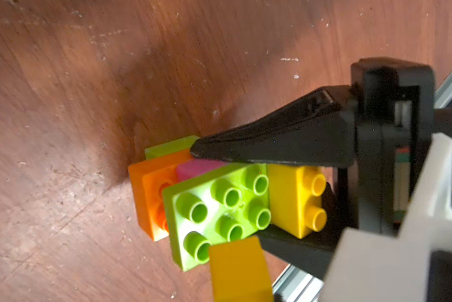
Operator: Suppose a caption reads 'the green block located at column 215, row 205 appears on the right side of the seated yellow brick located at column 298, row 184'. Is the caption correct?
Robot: no
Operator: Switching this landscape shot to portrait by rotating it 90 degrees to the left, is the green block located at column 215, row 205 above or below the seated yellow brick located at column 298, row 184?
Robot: below
